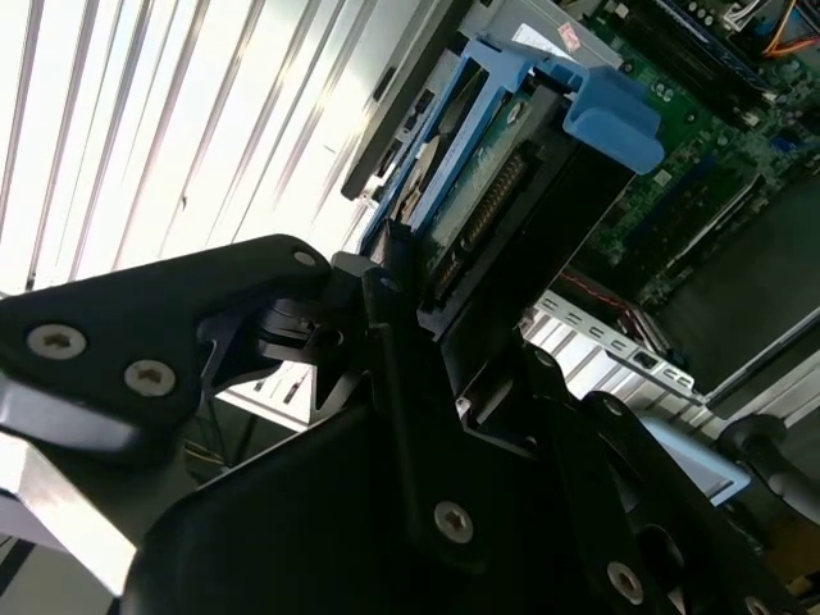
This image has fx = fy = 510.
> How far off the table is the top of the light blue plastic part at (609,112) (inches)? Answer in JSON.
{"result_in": 15.1}
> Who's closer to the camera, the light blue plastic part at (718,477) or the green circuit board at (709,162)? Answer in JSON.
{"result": "green circuit board"}
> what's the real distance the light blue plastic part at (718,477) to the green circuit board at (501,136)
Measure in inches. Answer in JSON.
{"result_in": 28.3}
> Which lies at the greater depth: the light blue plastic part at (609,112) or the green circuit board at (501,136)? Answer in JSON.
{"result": "green circuit board"}
